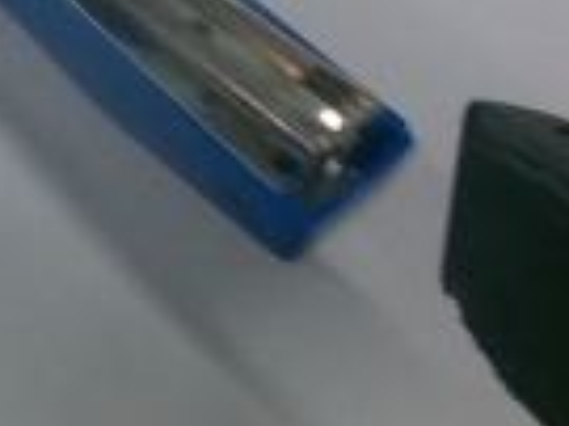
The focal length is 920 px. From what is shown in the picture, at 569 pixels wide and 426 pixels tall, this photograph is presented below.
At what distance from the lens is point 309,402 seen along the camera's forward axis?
0.15 metres

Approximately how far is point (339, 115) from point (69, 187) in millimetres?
52

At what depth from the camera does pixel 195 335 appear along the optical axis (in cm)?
14.7

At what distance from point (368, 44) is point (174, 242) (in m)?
0.06

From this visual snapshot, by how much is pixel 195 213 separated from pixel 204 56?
0.04 m

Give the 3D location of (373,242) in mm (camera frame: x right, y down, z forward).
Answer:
(14, 5, 164)

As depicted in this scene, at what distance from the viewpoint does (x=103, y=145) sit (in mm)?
160

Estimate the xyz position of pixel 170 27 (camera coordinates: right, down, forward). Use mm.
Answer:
(-16, -27, 131)

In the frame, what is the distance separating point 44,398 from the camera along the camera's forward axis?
136 mm

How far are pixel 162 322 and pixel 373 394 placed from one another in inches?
1.31

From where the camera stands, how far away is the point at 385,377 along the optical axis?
0.15 meters

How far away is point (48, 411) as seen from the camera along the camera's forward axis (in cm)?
13.5

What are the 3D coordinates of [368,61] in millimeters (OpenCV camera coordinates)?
(15, -29, 184)

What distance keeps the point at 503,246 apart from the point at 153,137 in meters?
0.06

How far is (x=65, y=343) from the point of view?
0.14 m

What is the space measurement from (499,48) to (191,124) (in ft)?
0.29

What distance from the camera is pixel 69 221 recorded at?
15.1cm

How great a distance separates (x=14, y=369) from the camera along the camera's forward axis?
0.14 metres
